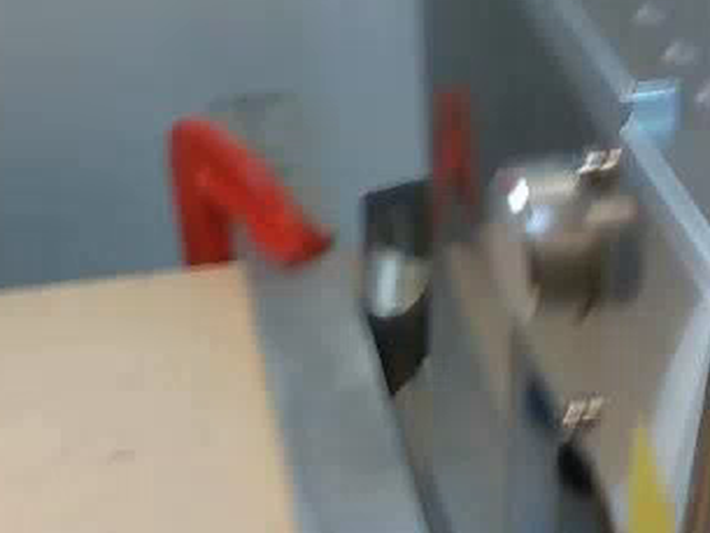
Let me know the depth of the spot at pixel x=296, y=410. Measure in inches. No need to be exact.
24 in.
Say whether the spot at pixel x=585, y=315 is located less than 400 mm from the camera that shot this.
Yes.
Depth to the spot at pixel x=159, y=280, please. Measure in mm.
763 mm.
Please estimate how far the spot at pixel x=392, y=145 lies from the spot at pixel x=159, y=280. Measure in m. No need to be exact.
0.17 m.
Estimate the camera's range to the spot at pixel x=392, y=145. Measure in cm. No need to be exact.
84 cm.
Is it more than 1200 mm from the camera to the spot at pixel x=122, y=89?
No.
